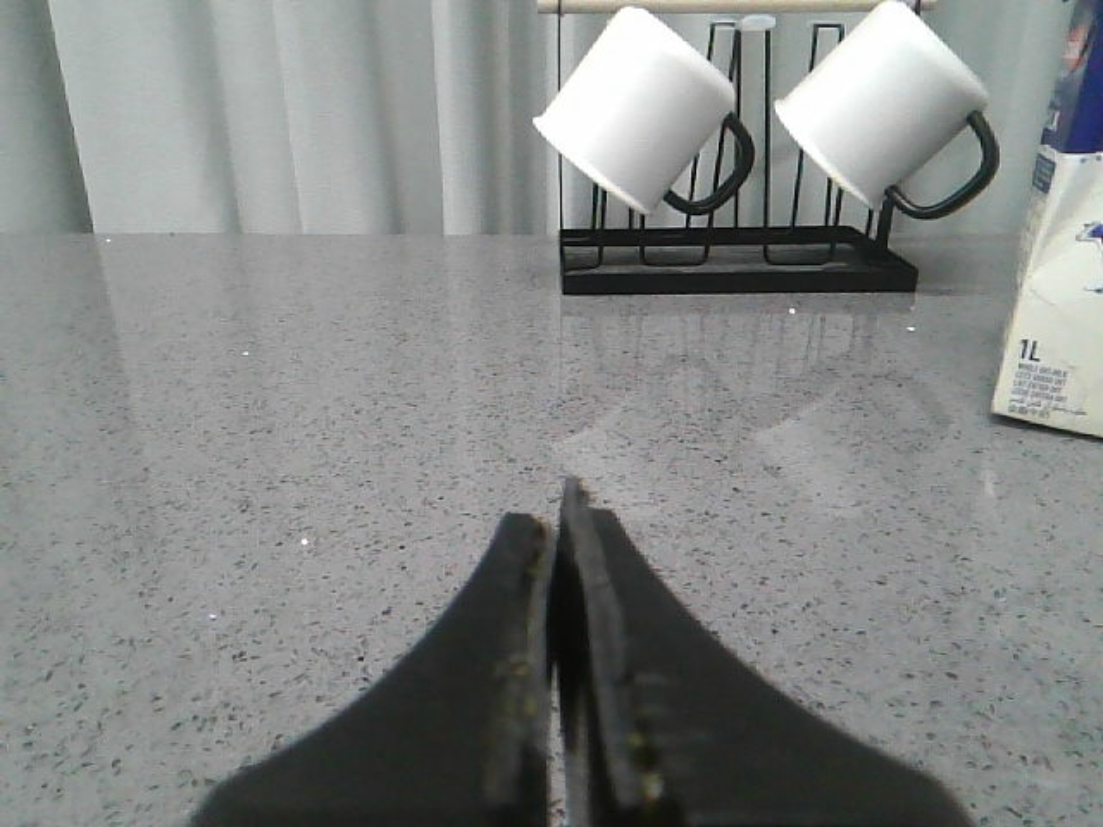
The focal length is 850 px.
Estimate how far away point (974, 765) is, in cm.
20.1
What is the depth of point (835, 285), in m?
0.550
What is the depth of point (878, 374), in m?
0.424
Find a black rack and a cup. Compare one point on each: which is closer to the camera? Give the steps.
Black rack: pixel (721, 257), depth ≈ 60.2 cm
Cup: pixel (890, 95), depth ≈ 47.8 cm
Compare the depths: 47.8 < 60.2
Answer: cup
